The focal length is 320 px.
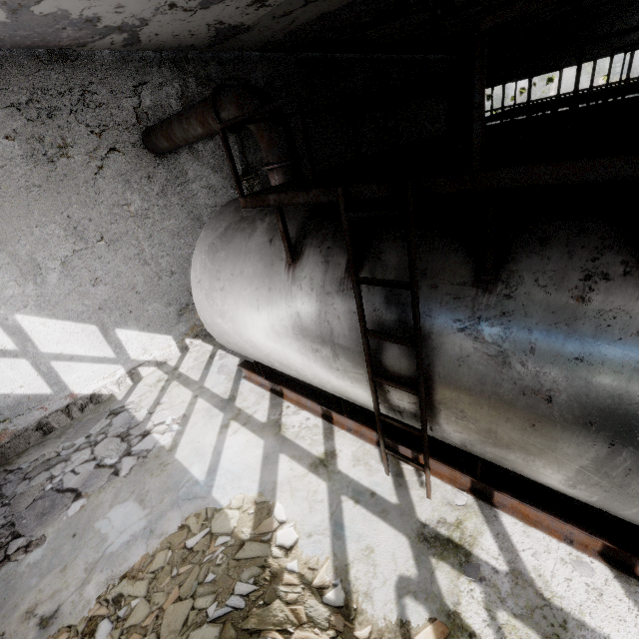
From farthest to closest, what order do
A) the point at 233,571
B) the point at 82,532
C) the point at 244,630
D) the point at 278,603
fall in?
the point at 82,532 > the point at 233,571 > the point at 278,603 > the point at 244,630

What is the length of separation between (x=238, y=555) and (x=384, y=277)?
150 inches

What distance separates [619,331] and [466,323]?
98 cm

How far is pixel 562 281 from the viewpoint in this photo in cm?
239

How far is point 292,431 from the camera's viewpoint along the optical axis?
574 centimetres

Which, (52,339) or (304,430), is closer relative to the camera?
(304,430)

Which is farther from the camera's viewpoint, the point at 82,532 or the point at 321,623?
the point at 82,532

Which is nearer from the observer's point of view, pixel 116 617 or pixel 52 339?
pixel 116 617

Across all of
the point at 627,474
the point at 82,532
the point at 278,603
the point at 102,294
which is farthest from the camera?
the point at 102,294

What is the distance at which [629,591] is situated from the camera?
3107 mm

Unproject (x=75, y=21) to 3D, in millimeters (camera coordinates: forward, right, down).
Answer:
(5328, -4071, -4970)

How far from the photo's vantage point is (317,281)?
3959 mm

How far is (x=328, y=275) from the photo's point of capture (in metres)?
3.84

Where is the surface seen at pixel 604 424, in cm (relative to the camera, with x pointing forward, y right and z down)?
(230, 205, 76)

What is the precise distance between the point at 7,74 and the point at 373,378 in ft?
27.2

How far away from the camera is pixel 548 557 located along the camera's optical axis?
3.46 metres

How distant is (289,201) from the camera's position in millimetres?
3184

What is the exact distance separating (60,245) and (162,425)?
4.34 metres

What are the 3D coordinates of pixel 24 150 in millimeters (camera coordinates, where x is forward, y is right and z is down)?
(6055, -5591, -3207)

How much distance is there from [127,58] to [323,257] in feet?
23.5

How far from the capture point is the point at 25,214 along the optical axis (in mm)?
6223

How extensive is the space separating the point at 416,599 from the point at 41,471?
22.7 ft

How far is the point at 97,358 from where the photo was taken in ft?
24.9
